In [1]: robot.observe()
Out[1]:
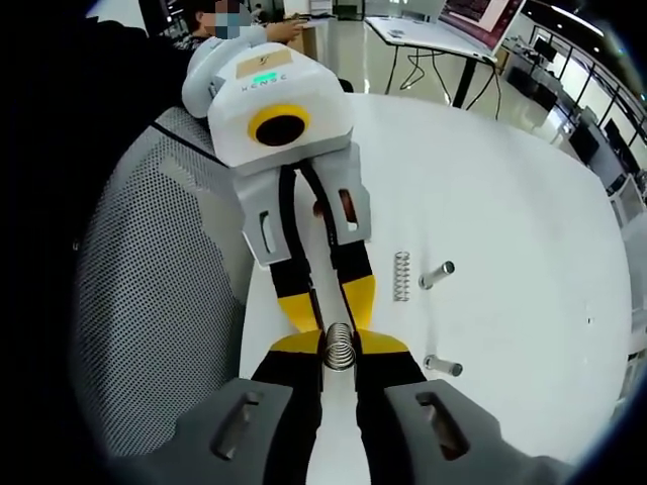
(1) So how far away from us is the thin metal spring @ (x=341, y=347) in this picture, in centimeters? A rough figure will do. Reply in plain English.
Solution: The thin metal spring @ (x=341, y=347) has a depth from the camera of 11 centimeters.
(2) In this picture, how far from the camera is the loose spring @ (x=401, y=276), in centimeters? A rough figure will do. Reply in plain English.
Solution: The distance from the camera to the loose spring @ (x=401, y=276) is 22 centimeters.
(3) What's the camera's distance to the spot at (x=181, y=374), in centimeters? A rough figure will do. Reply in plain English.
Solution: Measured from the camera, the spot at (x=181, y=374) is 14 centimeters away.
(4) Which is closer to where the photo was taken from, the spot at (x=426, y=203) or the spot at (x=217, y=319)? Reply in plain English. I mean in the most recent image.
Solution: Out of the spot at (x=426, y=203) and the spot at (x=217, y=319), closest to the camera is the spot at (x=217, y=319).
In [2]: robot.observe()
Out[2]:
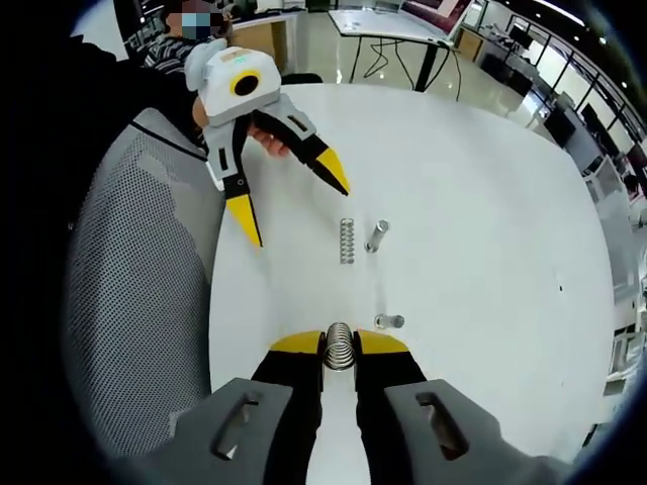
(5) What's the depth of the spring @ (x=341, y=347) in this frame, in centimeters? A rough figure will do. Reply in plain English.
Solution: Looking through the camera, the spring @ (x=341, y=347) is about 11 centimeters away.
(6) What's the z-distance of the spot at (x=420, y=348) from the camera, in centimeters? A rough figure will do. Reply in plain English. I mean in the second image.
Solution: From the lens, the spot at (x=420, y=348) is about 20 centimeters away.
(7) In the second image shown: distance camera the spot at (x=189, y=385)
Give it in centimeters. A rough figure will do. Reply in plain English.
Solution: Measured from the camera, the spot at (x=189, y=385) is 17 centimeters away.
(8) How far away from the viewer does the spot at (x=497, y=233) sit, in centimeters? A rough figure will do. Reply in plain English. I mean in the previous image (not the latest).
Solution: The spot at (x=497, y=233) has a depth from the camera of 23 centimeters.
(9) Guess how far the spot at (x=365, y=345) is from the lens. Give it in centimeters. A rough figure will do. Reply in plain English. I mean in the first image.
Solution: The camera sees the spot at (x=365, y=345) at a depth of 9 centimeters.
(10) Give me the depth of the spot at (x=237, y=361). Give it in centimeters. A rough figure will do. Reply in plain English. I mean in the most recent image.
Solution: The depth of the spot at (x=237, y=361) is 19 centimeters.
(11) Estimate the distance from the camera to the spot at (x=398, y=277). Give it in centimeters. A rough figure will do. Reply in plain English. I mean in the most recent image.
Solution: In camera coordinates, the spot at (x=398, y=277) has a depth of 23 centimeters.
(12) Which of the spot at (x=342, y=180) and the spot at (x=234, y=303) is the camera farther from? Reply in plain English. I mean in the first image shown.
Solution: Of the spot at (x=342, y=180) and the spot at (x=234, y=303), the one farther from the camera is the spot at (x=234, y=303).
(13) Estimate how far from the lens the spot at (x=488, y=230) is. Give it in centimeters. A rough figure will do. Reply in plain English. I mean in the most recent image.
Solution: The estimated depth of the spot at (x=488, y=230) from the camera is 26 centimeters.
